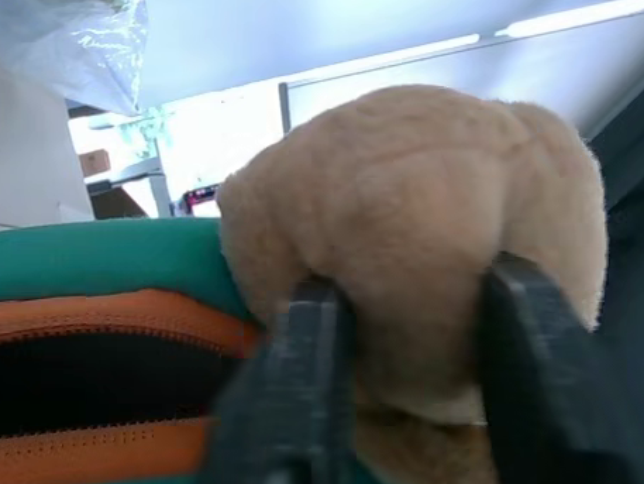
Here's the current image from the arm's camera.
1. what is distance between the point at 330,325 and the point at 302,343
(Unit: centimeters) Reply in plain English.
The real-world distance between the point at 330,325 and the point at 302,343 is approximately 0.5 cm.
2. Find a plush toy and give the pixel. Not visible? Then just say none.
413,189
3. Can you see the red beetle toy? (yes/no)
No.
